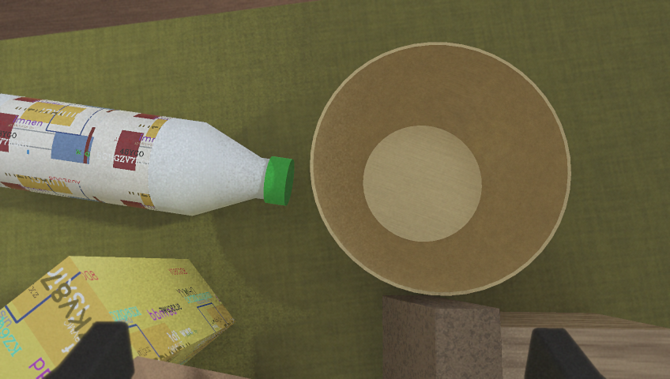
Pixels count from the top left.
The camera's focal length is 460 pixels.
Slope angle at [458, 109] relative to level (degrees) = 55
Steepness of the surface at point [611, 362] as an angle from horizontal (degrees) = 0
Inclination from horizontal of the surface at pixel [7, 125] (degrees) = 9
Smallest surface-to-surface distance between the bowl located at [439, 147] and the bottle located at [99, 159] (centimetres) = 1.9
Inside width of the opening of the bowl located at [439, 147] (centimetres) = 14.0
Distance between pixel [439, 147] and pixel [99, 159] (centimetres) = 21.6
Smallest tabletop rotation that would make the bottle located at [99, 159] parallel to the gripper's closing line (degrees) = 8
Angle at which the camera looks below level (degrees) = 81
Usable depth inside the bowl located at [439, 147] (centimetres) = 6.1
